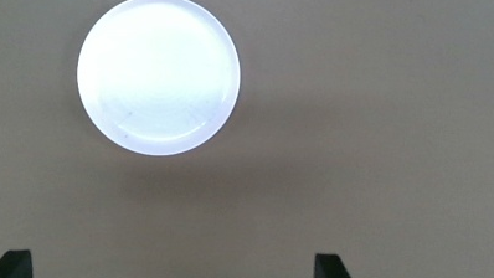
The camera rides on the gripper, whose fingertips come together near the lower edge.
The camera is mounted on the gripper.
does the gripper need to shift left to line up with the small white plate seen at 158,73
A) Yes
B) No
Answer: A) Yes
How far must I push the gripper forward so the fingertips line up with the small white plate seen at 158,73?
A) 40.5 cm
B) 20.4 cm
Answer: A) 40.5 cm
